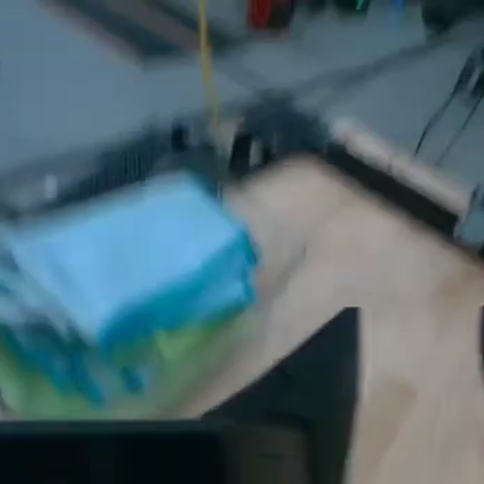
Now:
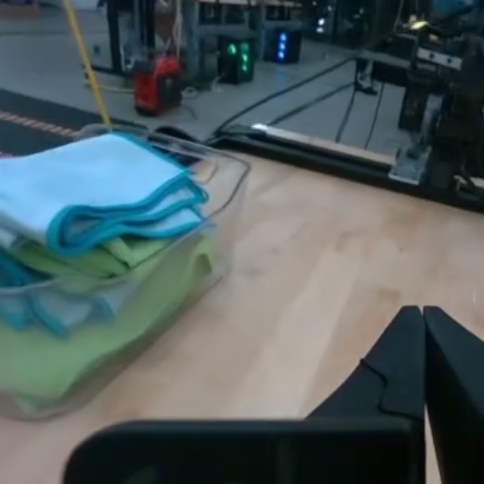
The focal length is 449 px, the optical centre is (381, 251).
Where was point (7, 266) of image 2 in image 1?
[61, 337]
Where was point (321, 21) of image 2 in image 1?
out of view
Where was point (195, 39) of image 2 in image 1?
out of view
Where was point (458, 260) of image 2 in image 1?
out of view
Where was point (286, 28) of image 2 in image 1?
out of view
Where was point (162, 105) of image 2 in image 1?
[272, 24]
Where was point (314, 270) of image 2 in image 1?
hidden
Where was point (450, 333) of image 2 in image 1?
on the gripper
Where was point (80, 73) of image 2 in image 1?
out of view
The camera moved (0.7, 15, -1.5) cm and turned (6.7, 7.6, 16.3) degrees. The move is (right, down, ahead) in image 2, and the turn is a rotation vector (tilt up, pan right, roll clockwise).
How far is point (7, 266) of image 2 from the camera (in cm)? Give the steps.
Match in image 1: (61, 337)
Lens distortion: too large to triangulate
Depth by eye ≈ 28.1 cm
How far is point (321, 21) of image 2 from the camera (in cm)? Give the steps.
Match in image 1: out of view, so can't triangulate
Depth by eye ≈ 479.6 cm
